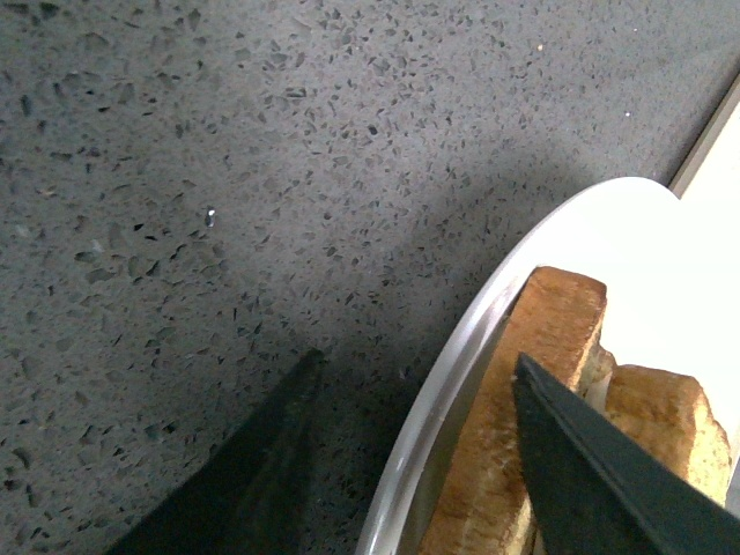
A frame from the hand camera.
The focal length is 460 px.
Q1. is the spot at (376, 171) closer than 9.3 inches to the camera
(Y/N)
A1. Y.

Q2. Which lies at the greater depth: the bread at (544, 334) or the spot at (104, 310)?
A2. The bread at (544, 334).

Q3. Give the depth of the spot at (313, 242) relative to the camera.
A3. 10.1 centimetres.

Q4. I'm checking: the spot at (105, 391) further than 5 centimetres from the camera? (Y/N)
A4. Y.

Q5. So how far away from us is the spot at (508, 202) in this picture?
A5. 14.7 centimetres.

